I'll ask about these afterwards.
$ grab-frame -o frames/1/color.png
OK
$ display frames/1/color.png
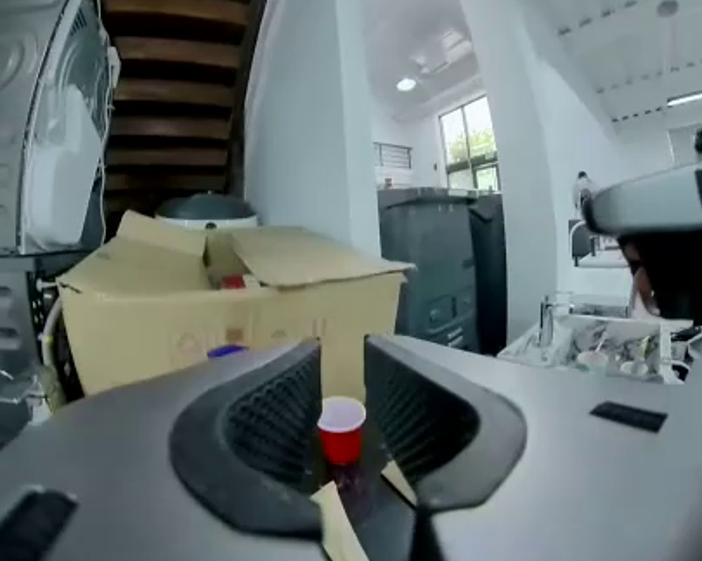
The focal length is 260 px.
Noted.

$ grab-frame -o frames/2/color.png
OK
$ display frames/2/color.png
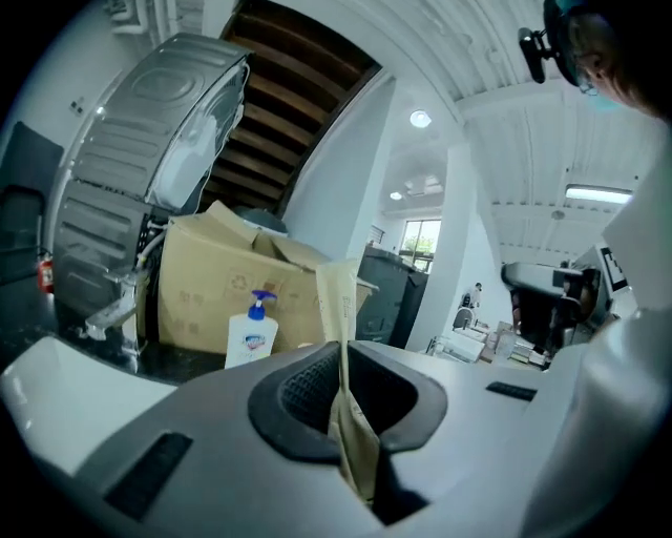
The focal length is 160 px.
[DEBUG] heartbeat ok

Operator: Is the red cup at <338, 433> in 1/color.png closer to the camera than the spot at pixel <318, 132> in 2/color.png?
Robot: Yes
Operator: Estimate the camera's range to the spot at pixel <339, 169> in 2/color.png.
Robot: 100.7 cm
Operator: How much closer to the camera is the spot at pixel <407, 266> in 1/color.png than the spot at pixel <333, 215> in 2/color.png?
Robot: 42.0 cm
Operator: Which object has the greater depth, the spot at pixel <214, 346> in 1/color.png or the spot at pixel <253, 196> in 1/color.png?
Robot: The spot at pixel <253, 196> in 1/color.png
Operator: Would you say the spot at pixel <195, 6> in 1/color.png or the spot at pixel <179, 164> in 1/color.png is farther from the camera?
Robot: The spot at pixel <179, 164> in 1/color.png
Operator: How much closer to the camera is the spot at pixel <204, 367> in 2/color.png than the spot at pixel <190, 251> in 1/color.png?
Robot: 47.8 cm
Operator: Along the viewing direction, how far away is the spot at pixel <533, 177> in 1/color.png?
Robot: 95.5 cm
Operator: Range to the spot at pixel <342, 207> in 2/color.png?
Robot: 84.0 cm
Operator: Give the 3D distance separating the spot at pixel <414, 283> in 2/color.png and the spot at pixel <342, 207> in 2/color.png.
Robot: 98.6 cm
